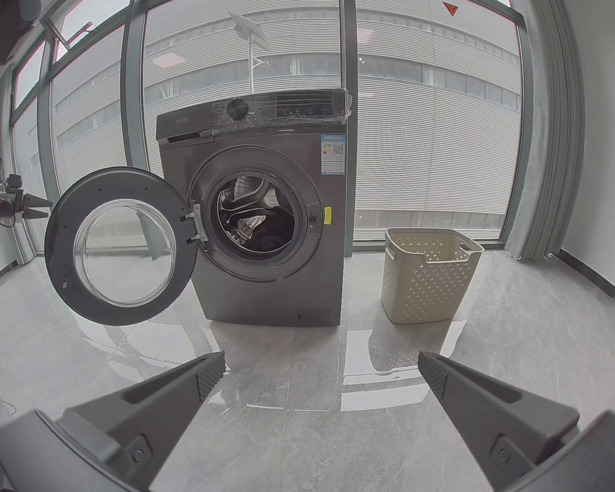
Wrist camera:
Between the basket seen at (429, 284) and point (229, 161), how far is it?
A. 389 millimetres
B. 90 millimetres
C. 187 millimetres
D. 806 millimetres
D.
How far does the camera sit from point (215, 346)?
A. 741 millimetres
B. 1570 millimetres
A.
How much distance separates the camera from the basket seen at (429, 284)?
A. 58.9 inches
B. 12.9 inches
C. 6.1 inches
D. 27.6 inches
D.
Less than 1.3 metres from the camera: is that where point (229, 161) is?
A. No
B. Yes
B.
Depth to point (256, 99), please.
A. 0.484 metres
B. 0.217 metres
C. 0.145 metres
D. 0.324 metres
A.
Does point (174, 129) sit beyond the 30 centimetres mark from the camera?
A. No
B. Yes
B.
